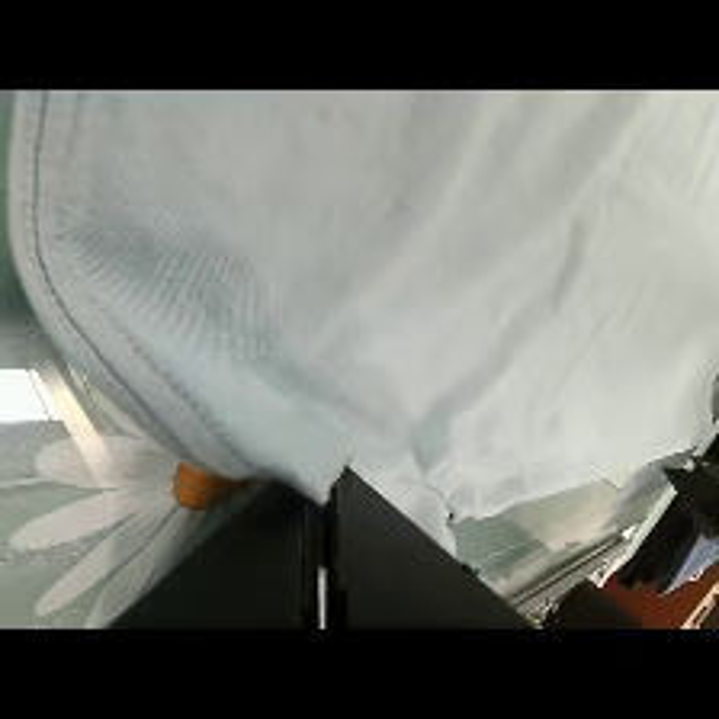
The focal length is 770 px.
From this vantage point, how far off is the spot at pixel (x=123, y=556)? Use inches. 7.9 inches.
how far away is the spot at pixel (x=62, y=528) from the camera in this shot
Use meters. Roughly 0.180 meters from the viewpoint.
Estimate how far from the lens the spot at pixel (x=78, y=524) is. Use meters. The depth is 0.183 meters.
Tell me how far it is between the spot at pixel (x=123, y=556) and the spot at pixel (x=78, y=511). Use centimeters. Around 2.7 centimeters, point to point.
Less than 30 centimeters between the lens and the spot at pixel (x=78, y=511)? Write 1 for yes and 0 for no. 1
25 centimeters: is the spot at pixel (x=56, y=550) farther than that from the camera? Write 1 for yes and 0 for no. 0
